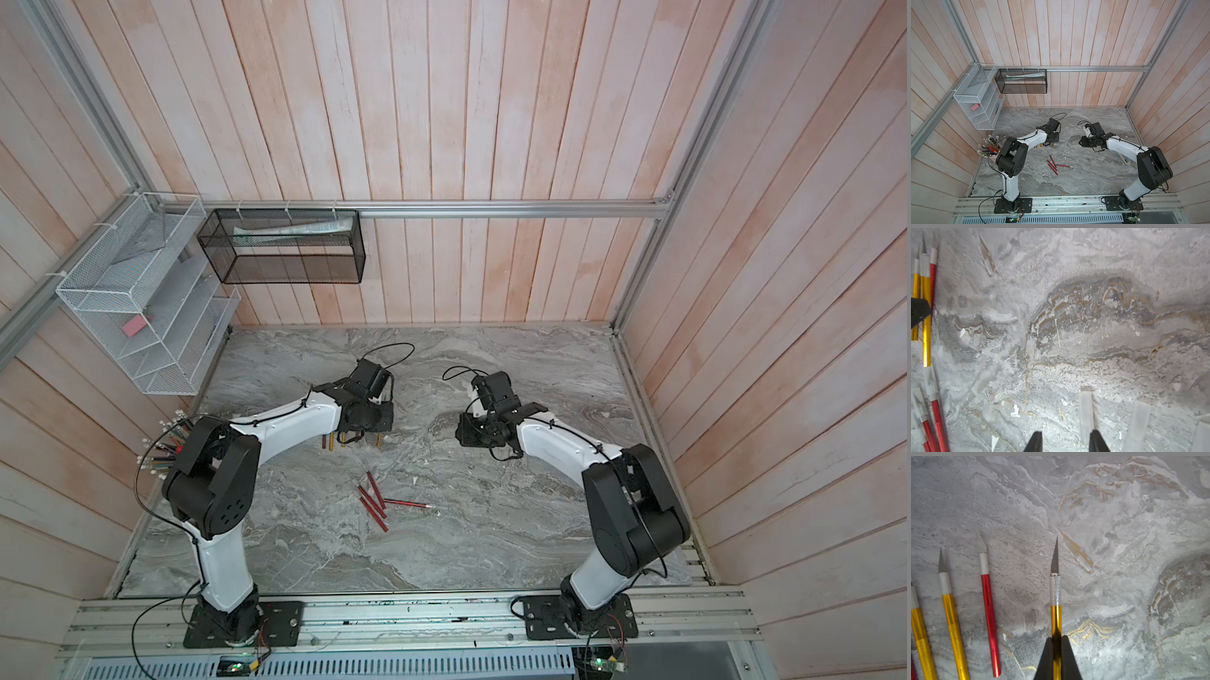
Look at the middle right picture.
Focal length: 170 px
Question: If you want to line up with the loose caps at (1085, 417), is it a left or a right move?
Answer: right

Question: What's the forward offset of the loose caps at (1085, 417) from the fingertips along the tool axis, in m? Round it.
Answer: roughly 0.05 m

